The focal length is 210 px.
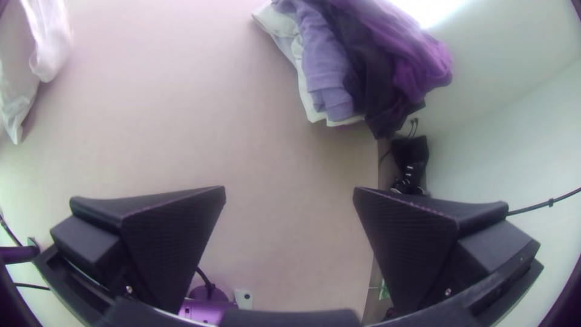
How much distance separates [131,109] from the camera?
0.24 meters

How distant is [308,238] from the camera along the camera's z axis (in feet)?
0.90

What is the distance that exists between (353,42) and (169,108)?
0.873 feet

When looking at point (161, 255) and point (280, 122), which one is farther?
point (280, 122)

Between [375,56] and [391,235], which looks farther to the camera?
[375,56]

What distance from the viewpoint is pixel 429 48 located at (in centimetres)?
22.2

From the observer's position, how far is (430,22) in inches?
22.67

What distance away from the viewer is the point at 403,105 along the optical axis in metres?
0.25

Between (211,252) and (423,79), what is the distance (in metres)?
0.36

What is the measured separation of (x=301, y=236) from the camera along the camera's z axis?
270 millimetres

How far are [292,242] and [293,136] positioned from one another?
156mm

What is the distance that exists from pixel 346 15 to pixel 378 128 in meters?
0.16

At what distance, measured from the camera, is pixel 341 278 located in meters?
0.27

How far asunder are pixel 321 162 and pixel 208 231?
0.25 meters

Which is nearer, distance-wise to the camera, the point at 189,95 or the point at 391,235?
the point at 391,235

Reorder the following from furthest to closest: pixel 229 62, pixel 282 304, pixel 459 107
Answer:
1. pixel 459 107
2. pixel 229 62
3. pixel 282 304

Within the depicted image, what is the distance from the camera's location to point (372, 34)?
233 mm

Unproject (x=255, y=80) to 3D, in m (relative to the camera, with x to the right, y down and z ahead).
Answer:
(-0.058, -0.094, 0.323)

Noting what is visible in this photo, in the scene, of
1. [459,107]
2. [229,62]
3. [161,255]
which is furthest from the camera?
[459,107]

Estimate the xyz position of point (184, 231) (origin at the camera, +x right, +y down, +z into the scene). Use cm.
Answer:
(-4.1, 3.5, 6.6)

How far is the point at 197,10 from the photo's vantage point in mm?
330

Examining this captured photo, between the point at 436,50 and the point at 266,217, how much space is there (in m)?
0.36

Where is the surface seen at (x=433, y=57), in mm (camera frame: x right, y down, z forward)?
(191, -109, 216)
